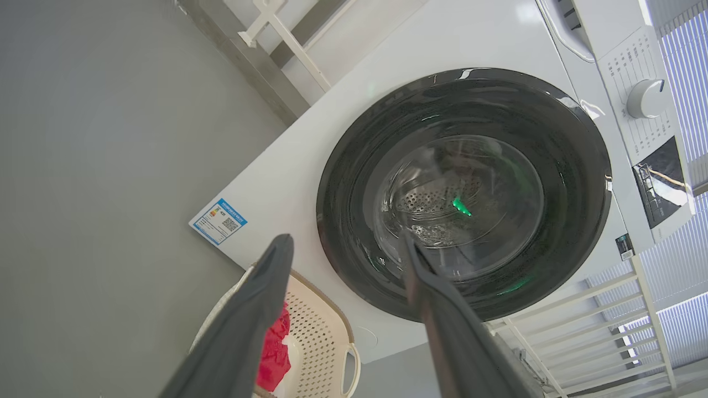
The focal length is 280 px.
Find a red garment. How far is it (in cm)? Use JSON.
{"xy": [274, 366], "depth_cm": 45.6}
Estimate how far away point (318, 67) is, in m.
1.036
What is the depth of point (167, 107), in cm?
70.8
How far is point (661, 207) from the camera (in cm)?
42.7
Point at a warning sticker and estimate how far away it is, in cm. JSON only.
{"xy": [219, 223], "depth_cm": 54.7}
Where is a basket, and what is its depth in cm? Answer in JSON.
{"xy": [321, 338], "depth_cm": 61.2}
